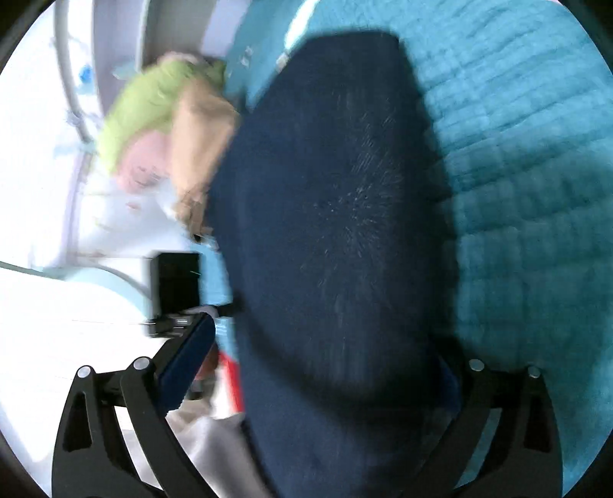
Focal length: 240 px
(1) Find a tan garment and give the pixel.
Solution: column 199, row 133
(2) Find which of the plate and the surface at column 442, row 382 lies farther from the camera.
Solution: Not visible.
